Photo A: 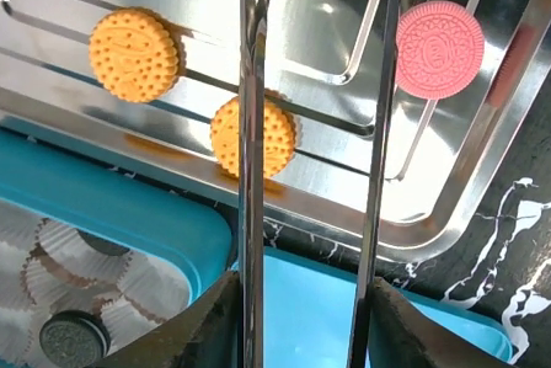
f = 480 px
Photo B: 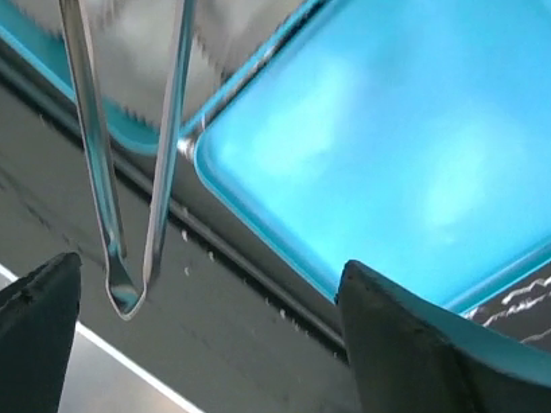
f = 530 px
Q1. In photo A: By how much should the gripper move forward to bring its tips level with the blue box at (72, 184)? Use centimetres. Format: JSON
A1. {"estimate_cm": 11.7}

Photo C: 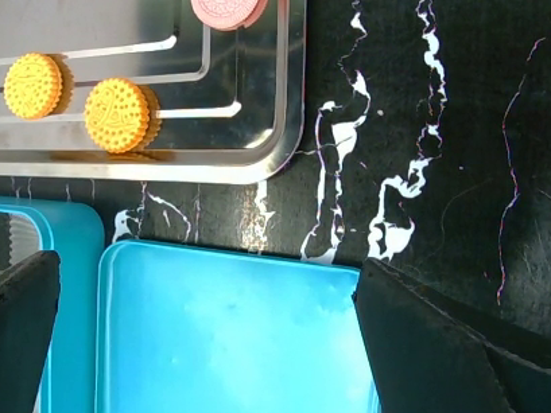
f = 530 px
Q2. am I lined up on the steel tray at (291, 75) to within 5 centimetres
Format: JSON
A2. {"estimate": false}

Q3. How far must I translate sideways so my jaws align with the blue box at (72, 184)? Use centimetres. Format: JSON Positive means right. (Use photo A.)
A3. {"right_cm": -13.7}

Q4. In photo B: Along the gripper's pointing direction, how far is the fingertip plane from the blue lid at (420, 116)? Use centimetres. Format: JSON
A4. {"estimate_cm": 12.8}

